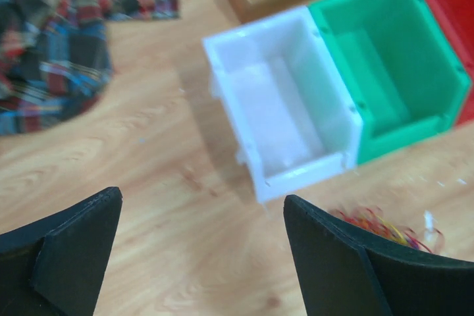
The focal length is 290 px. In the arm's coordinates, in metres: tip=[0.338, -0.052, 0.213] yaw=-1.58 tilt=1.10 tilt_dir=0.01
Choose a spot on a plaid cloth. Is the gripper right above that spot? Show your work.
Plaid cloth: pixel (16, 69)
Where the gripper would land: (209, 213)
Gap right in the image ≈ -0.243 m
Gap up in the image ≈ 0.170 m
Image right, in the arm's axes = (cos(yaw), sin(yaw)) = (cos(-1.58), sin(-1.58)) = (-0.009, -1.000)
Image up, in the arm's axes = (-sin(yaw), cos(yaw)) = (1.000, -0.009)
Move = gap right × image right + gap up × image up = -0.243 × (-0.009, -1.000) + 0.170 × (1.000, -0.009) = (0.172, 0.241) m
Goal = tip + move = (0.338, -0.052) + (0.172, 0.241) = (0.510, 0.189) m
Distance to move = √(0.172² + 0.241²) = 0.296 m
Lined up (within 0.02 m)? 0.296 ≥ 0.02, so no
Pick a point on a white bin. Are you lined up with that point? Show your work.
White bin: pixel (278, 85)
Where the gripper would land: (209, 213)
Gap right in the image ≈ 0.087 m
Gap up in the image ≈ 0.166 m
Image right, in the arm's axes = (cos(yaw), sin(yaw)) = (cos(-1.58), sin(-1.58)) = (-0.009, -1.000)
Image up, in the arm's axes = (-sin(yaw), cos(yaw)) = (1.000, -0.009)
Move = gap right × image right + gap up × image up = 0.087 × (-0.009, -1.000) + 0.166 × (1.000, -0.009) = (0.165, -0.088) m
Goal = tip + move = (0.338, -0.052) + (0.165, -0.088) = (0.503, -0.140) m
Distance to move = √(0.165² + (-0.088)²) = 0.187 m
Lined up (within 0.02 m)? 0.187 ≥ 0.02, so no
